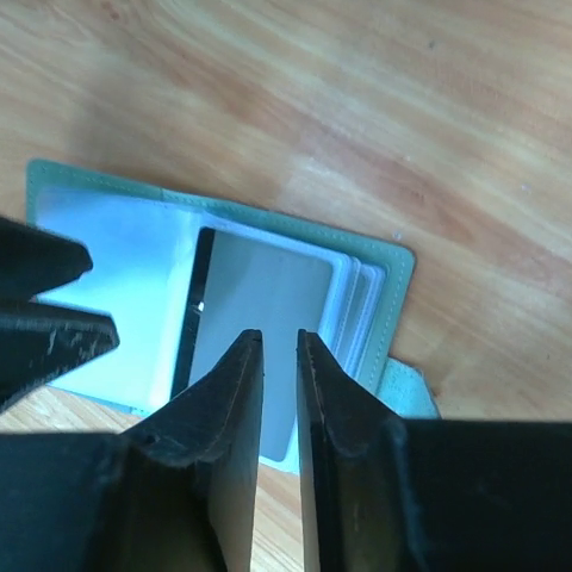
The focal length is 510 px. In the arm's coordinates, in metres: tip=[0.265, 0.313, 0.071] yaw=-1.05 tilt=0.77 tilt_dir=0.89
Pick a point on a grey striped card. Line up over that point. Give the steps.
Grey striped card: pixel (255, 286)
Going straight down, the gripper lands at: (307, 309)
Gap right in the image ≈ -0.020 m
Gap up in the image ≈ 0.008 m
Image right, in the arm's axes = (cos(yaw), sin(yaw)) = (cos(-1.05), sin(-1.05)) = (0.498, -0.867)
Image up, in the arm's axes = (-sin(yaw), cos(yaw)) = (0.867, 0.498)
Move = gap right × image right + gap up × image up = -0.020 × (0.498, -0.867) + 0.008 × (0.867, 0.498) = (-0.003, 0.021) m
Target = tip + move = (0.265, 0.313) + (-0.003, 0.021) = (0.262, 0.334) m
Length of the move = √((-0.003)² + 0.021²) = 0.021 m
Lined up already (within 0.02 m)? 0.021 ≥ 0.02, so no
